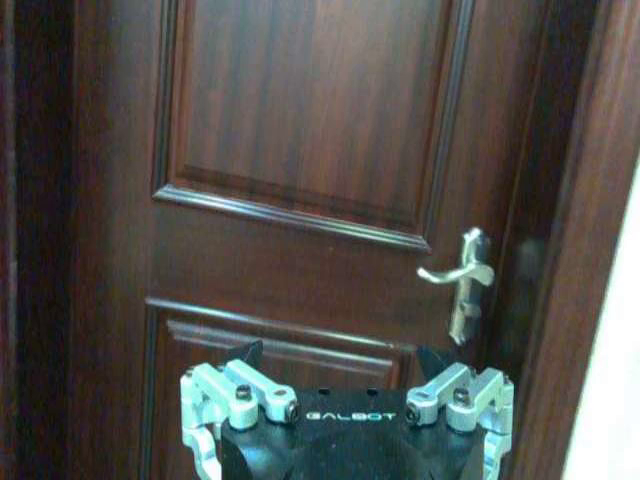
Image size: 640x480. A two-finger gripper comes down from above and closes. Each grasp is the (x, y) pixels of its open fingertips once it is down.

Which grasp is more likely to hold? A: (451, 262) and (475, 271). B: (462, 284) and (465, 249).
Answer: B

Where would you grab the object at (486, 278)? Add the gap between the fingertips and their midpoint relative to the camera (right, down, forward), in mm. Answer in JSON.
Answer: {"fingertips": [[446, 285], [449, 254]], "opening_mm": 36, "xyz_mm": [186, 29, 485]}

